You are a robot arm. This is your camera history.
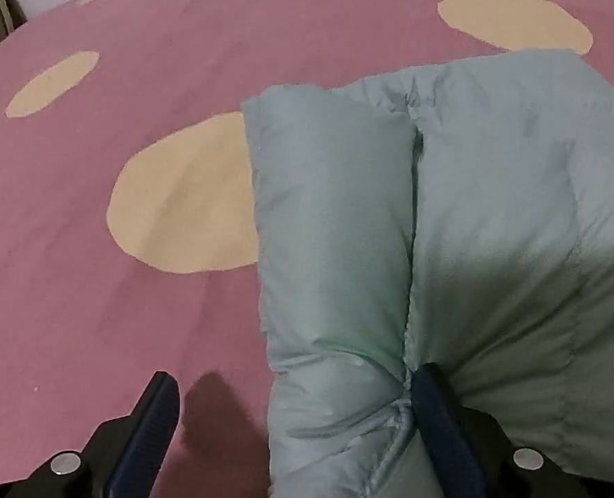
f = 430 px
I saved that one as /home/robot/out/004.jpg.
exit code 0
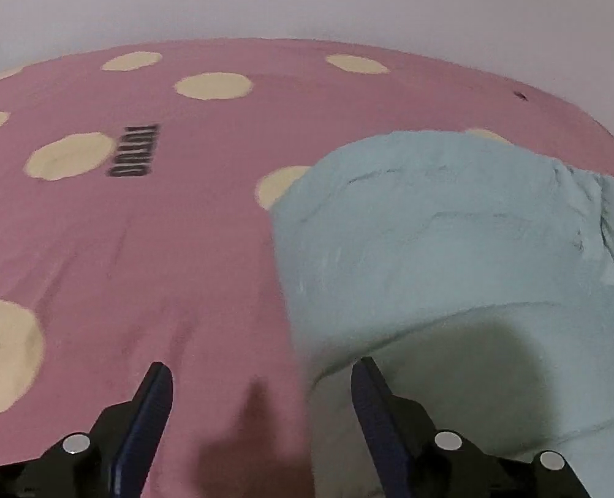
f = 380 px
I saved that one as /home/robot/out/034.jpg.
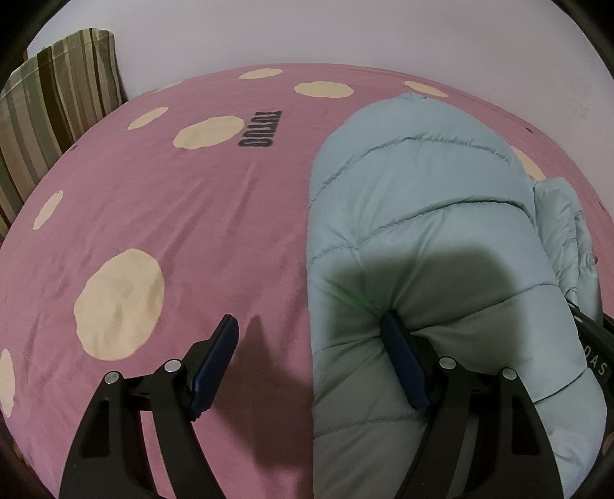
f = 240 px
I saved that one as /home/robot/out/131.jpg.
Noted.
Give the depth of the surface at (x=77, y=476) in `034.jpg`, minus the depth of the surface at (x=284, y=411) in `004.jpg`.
-1.8 in
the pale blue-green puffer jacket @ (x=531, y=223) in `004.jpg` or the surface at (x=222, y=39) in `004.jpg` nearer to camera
the pale blue-green puffer jacket @ (x=531, y=223) in `004.jpg`
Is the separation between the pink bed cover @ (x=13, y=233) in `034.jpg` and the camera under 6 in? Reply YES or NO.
NO
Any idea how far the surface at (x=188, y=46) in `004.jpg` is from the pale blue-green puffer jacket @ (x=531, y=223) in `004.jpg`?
10.4 in
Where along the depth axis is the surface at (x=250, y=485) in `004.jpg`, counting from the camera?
4.0 in
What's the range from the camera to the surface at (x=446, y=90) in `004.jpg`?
6.4 in
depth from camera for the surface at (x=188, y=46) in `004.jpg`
10.9 in
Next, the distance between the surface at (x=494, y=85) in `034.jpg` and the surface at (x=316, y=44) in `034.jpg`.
15.2 in
